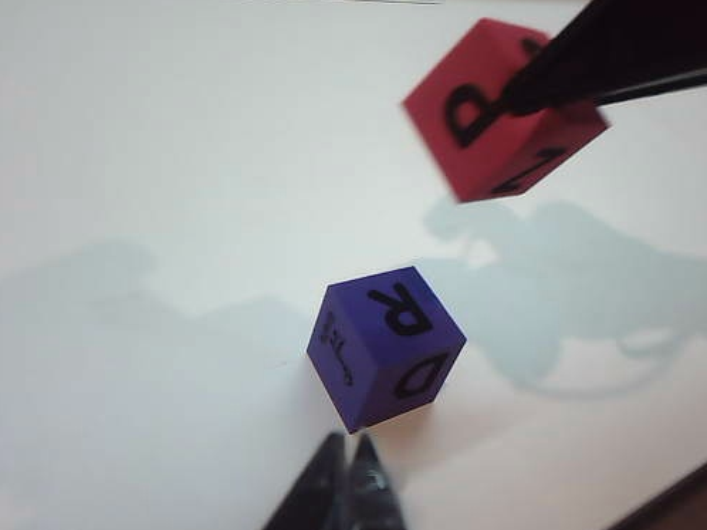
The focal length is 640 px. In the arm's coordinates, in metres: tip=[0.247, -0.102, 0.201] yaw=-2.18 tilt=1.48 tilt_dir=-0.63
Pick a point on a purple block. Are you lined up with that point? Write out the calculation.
Purple block: at (384, 348)
Where the gripper would land, going straight down: below the image
Error right in the image ≈ 0.027 m
Error up in the image ≈ 0.143 m
Image right, in the arm's axes = (cos(yaw), sin(yaw)) = (cos(-2.18), sin(-2.18)) = (-0.572, -0.820)
Image up, in the arm's axes = (-sin(yaw), cos(yaw)) = (0.820, -0.572)
Move = error right × image right + error up × image up = 0.027 × (-0.572, -0.820) + 0.143 × (0.820, -0.572) = (0.102, -0.104) m
Target = tip + move = (0.247, -0.102) + (0.102, -0.104) = (0.349, -0.206) m
Length of the move = √(0.102² + (-0.104)²) = 0.146 m
Lined up (within 0.02 m)? 0.146 ≥ 0.02, so no
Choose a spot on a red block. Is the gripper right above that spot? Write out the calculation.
Red block: at (493, 121)
Where the gripper would land, going straight down: below the image
Error right in the image ≈ 0.044 m
Error up in the image ≈ 0.167 m
Image right, in the arm's axes = (cos(yaw), sin(yaw)) = (cos(-2.18), sin(-2.18)) = (-0.572, -0.820)
Image up, in the arm's axes = (-sin(yaw), cos(yaw)) = (0.820, -0.572)
Move = error right × image right + error up × image up = 0.044 × (-0.572, -0.820) + 0.167 × (0.820, -0.572) = (0.112, -0.132) m
Target = tip + move = (0.247, -0.102) + (0.112, -0.132) = (0.359, -0.234) m
Length of the move = √(0.112² + (-0.132)²) = 0.173 m
Lined up (within 0.02 m)? 0.173 ≥ 0.02, so no
